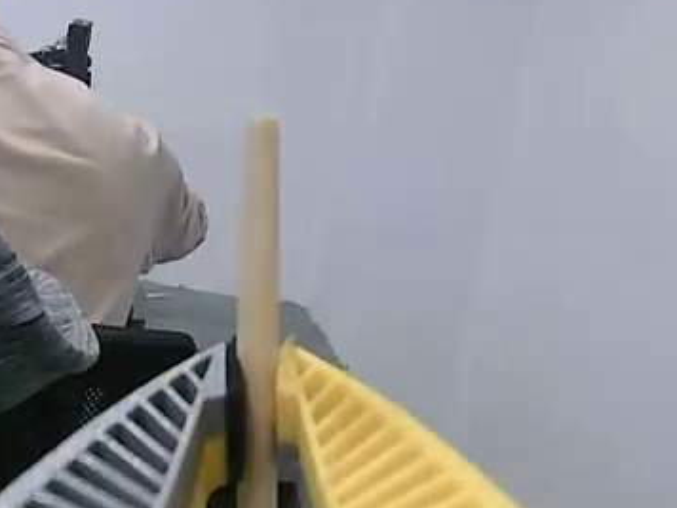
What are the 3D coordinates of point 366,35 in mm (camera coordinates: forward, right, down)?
(1785, 58, -457)

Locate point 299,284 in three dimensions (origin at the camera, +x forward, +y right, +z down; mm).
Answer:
(1776, -80, 62)

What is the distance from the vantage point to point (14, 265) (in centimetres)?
34.3

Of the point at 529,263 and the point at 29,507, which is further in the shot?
the point at 529,263

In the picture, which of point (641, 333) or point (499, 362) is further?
point (499, 362)

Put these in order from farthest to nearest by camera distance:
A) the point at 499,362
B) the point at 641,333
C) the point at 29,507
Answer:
the point at 499,362 > the point at 641,333 > the point at 29,507

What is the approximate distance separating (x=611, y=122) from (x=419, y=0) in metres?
0.524

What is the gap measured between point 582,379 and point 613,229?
214mm

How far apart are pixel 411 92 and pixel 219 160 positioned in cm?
42.8

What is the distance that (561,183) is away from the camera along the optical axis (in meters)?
1.350

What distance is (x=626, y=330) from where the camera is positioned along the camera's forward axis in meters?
1.168

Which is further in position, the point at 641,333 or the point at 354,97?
the point at 354,97

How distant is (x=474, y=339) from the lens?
1531mm

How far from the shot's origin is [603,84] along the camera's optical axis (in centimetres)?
129.2

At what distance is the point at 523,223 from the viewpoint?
56.52 inches

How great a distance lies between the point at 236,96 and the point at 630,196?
2.858ft

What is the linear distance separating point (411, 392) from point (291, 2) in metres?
0.826

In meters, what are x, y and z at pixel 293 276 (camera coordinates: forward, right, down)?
(1.776, -0.092, 0.047)

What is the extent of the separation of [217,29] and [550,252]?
84.0cm

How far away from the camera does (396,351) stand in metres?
1.627

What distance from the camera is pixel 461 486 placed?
3.94 inches

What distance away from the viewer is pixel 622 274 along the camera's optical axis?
1.192 metres

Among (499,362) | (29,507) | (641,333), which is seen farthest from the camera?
(499,362)
